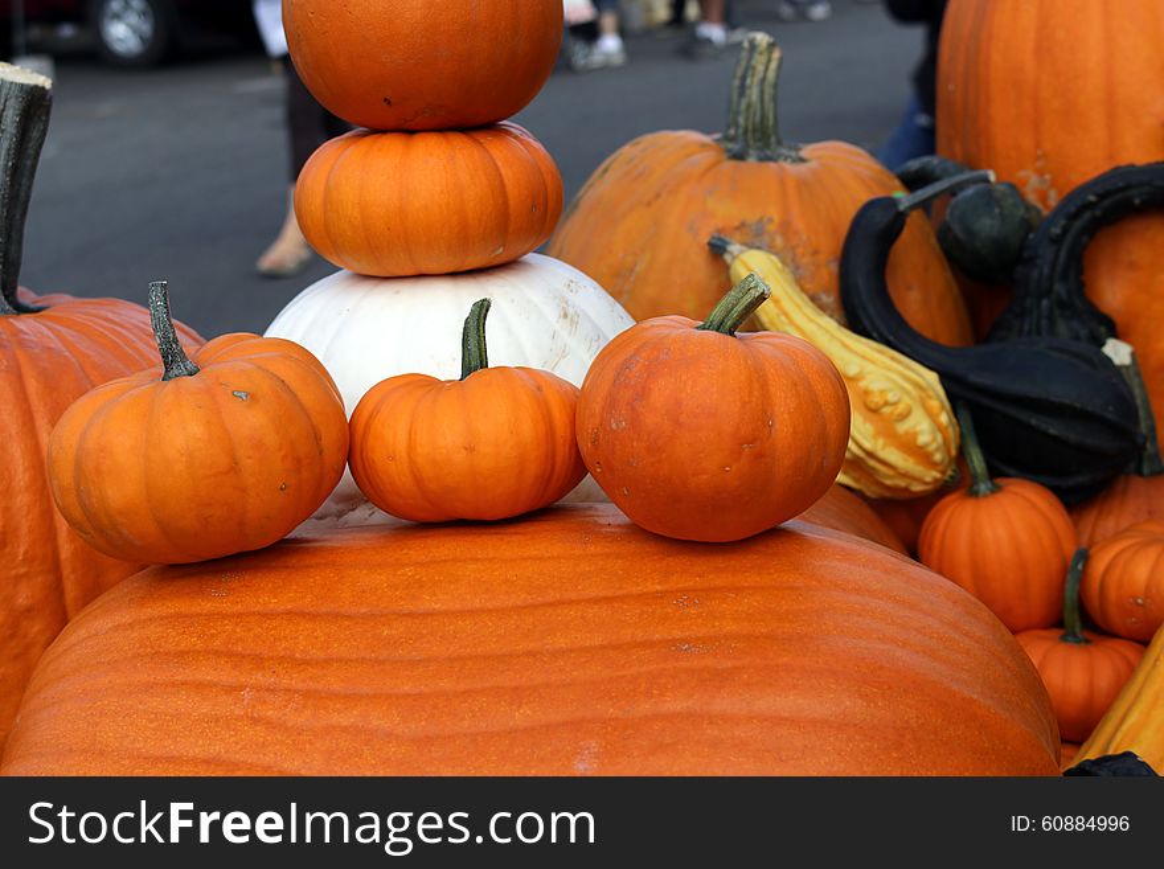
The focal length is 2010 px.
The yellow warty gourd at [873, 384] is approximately 2.7 inches in width.
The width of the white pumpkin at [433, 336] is 6.2 inches.
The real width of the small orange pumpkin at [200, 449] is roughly 4.2 inches.
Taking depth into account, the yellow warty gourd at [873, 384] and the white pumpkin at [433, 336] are 9.5 inches apart.
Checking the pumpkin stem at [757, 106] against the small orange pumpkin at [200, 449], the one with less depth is the small orange pumpkin.
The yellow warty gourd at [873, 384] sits 39.4 inches from the camera.
